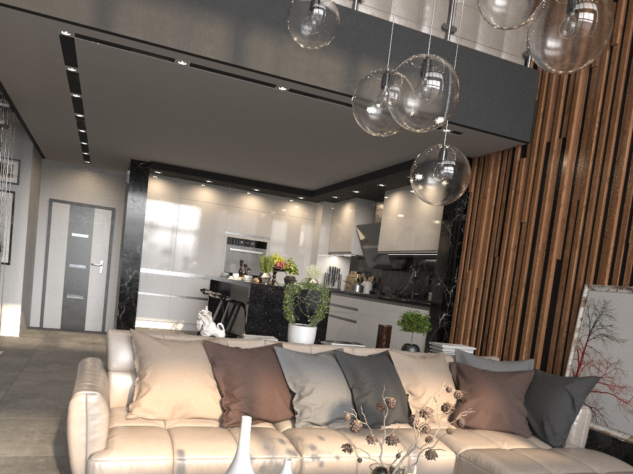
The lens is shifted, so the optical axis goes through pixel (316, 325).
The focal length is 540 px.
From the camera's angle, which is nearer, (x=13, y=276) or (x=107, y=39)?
(x=107, y=39)

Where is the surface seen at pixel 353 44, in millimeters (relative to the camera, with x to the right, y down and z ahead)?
(271, -2070, 3982)

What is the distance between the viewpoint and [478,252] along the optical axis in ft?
16.9

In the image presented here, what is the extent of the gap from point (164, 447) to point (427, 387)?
1.80 m

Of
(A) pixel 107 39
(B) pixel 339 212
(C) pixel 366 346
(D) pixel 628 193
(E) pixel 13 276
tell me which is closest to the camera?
(A) pixel 107 39

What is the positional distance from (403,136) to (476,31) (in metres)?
1.00

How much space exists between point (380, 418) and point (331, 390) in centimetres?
36

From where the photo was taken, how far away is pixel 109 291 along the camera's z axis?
8993mm

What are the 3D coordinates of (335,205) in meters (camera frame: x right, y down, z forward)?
(0.30, -1.93, 8.75)

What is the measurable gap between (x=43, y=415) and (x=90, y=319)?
17.0ft

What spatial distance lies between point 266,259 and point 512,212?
2.45 meters

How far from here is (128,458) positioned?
2.49 metres

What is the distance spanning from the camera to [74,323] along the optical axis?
8836 mm

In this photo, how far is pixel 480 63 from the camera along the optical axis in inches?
173

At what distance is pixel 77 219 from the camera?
8.67 meters

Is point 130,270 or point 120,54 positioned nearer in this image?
point 120,54

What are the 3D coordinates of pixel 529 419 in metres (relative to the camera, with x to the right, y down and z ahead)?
(1.42, 0.63, 3.62)

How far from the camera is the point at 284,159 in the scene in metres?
6.47

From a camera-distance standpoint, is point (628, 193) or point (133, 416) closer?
point (133, 416)

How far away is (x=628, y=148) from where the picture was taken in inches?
149

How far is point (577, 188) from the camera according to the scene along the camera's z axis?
4157 millimetres

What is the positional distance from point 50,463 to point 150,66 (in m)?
2.81

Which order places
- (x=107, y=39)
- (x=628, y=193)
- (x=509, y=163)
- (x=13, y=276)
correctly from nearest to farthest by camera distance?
(x=107, y=39), (x=628, y=193), (x=509, y=163), (x=13, y=276)
